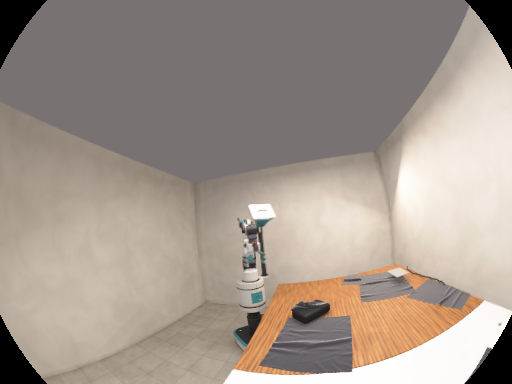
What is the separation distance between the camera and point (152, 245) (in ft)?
6.65

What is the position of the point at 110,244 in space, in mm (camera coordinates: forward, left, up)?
(1381, 1652, -596)

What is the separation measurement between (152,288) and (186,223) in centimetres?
135.1

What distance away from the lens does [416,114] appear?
114.5 centimetres

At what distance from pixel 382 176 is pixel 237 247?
111.36 inches

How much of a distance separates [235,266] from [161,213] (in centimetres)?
154.4

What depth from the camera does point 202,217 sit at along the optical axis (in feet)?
10.36

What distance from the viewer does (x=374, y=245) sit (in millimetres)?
2235

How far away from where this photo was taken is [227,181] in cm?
313.7

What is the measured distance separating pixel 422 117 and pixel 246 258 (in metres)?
2.20

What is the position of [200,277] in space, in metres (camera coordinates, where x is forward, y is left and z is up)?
(2.928, 1.081, -1.666)

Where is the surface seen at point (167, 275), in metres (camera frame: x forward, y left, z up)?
(2.147, 1.346, -1.270)

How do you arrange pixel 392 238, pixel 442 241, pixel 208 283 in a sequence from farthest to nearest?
pixel 208 283 → pixel 392 238 → pixel 442 241

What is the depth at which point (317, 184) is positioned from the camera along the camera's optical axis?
8.801 ft

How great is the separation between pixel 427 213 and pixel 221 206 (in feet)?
10.45

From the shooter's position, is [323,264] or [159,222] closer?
[159,222]

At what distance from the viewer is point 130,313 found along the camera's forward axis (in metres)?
1.30

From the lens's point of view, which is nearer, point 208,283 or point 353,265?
point 353,265

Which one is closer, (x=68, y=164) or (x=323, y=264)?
(x=68, y=164)

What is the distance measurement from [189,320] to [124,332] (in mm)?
1133

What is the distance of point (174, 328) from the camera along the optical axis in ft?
5.67

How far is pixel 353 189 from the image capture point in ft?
8.20

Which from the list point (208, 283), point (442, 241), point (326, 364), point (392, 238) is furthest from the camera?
point (208, 283)
